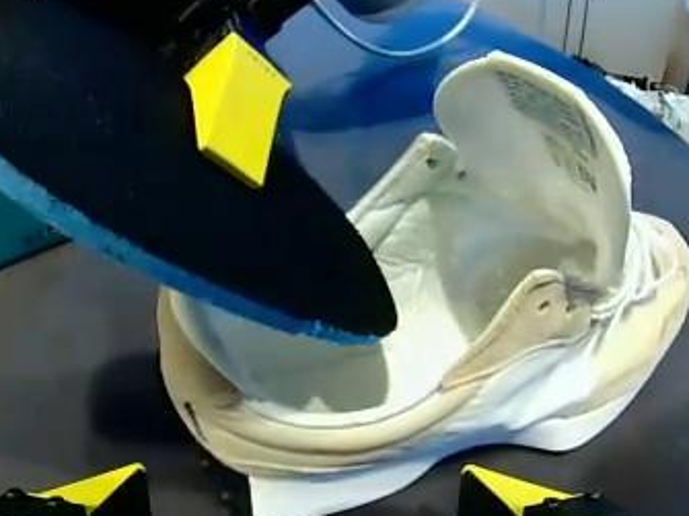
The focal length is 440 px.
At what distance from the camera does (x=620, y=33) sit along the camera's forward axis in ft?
6.408

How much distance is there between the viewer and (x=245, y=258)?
0.293ft

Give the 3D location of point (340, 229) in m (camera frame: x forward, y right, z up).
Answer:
(0.136, -0.001, 0.009)

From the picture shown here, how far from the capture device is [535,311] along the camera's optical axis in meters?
0.119

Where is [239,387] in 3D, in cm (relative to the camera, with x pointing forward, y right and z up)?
(12.0, -3.0, -3.7)

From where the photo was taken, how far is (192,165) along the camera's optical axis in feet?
0.294

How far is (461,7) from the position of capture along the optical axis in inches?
28.90

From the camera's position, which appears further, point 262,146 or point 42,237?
point 42,237

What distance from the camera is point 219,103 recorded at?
0.100 m

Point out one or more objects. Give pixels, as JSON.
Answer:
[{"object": "black insole", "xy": [44, 95]}]

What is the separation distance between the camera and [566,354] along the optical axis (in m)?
0.159

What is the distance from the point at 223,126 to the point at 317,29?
2.135ft

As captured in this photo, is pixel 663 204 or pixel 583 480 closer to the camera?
pixel 583 480

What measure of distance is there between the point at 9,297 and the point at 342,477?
12.47 inches

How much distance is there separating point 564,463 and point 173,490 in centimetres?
19.9

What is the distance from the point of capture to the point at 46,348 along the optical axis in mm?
249

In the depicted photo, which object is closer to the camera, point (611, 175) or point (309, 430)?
point (611, 175)

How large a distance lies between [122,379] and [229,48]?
0.207 metres
